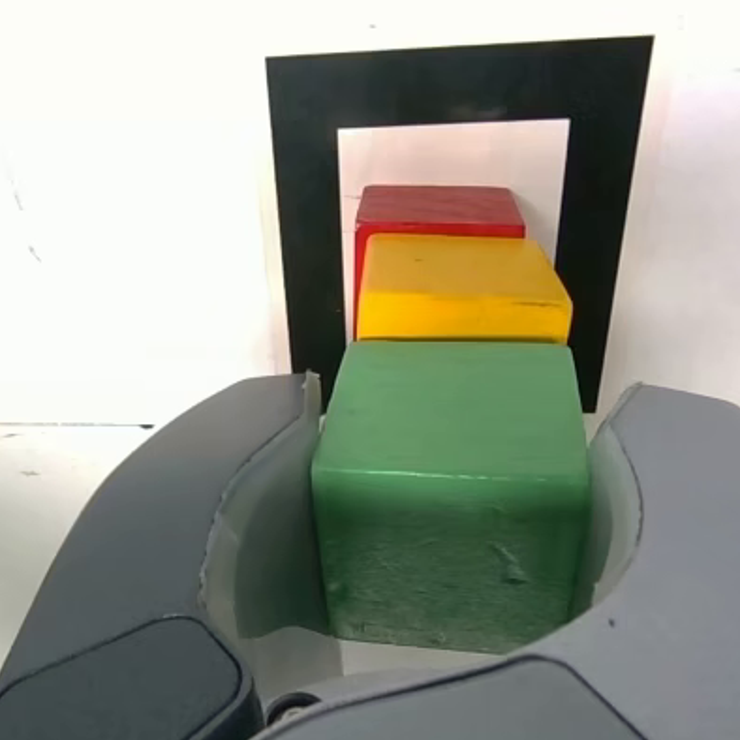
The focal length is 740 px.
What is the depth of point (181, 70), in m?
0.19
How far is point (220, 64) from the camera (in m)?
0.19
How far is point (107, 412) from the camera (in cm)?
25.3
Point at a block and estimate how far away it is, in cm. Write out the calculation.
Pixel: (466, 290)
Opposite edges: (363, 286), (564, 290)
Apparent size = sqrt((564 - 363)**2 + (290 - 286)**2) = 201 px
Real size ~ 3.8 cm
Distance = focal length * real size / apparent size = 740 * 3.8 / 201 = 14.0 cm
